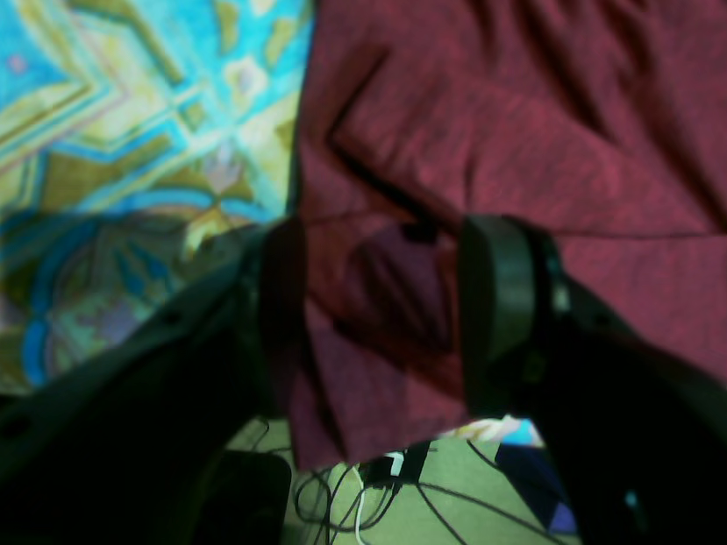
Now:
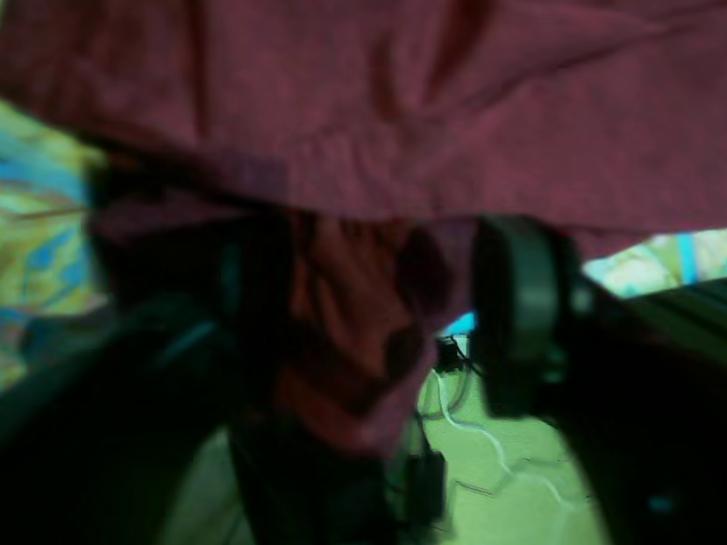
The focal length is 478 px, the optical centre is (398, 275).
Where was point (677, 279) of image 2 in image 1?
hidden
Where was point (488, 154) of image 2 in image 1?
hidden
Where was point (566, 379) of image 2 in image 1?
on the gripper
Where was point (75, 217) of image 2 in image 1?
hidden
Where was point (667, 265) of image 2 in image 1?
hidden
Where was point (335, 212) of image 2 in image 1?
hidden
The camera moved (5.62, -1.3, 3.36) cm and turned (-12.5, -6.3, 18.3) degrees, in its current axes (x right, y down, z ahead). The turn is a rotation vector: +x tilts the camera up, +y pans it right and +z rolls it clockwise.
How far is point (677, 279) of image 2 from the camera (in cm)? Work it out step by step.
In image 1: hidden, so can't triangulate
Depth by eye ≈ 17.2 cm
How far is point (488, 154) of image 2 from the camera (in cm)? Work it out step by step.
In image 1: hidden, so can't triangulate
Depth by eye ≈ 12.4 cm
